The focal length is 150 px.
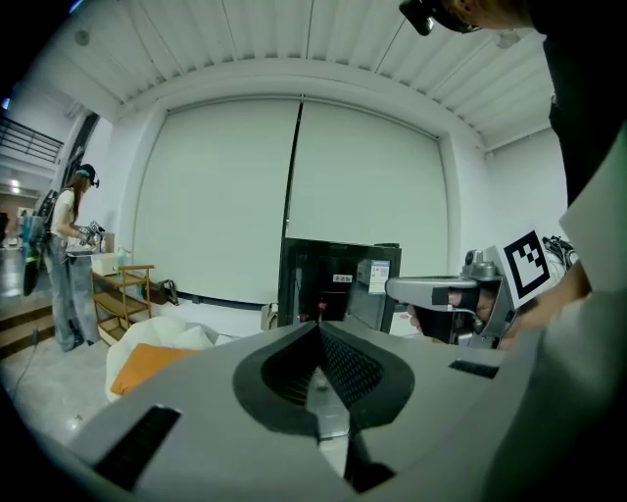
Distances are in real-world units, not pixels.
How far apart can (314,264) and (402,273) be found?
4.090ft

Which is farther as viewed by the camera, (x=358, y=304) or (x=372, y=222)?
(x=372, y=222)

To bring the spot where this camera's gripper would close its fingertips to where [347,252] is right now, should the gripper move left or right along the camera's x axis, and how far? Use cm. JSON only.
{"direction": "right", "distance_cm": 8.5}

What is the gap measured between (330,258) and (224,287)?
3.715 feet

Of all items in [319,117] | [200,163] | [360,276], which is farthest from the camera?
[319,117]

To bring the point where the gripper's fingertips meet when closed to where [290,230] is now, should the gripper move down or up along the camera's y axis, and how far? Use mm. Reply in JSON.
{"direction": "up", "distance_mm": 218}

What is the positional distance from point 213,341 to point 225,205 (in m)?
1.075

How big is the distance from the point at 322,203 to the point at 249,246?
711mm

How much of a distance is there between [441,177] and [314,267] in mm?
1966

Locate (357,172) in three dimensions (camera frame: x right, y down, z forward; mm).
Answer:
(384, -722, 1239)

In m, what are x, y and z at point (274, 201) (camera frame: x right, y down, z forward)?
(-0.331, -0.406, 1.162)

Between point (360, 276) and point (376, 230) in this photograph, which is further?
point (376, 230)

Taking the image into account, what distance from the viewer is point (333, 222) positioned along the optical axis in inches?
48.73

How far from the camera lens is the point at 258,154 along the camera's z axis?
44.02 inches

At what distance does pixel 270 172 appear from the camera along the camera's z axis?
3.749 feet

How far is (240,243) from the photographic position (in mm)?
1142

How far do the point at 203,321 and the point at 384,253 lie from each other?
53.52 inches

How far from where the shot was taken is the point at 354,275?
0.428m

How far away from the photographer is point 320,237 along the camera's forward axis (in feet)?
4.049

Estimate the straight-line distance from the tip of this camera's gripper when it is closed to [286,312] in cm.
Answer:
33.8

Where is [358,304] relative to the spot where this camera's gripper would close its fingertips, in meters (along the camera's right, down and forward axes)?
(0.126, 0.114, 0.327)

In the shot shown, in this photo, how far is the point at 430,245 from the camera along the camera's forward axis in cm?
133.2

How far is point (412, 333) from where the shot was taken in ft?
3.459

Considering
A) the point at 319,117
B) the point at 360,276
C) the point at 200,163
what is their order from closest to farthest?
the point at 360,276 → the point at 200,163 → the point at 319,117

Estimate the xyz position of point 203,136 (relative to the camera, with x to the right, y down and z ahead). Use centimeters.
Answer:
(-109.2, -111.5, 102.6)

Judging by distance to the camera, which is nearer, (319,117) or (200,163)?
(200,163)

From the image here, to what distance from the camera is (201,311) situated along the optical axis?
1.070 meters
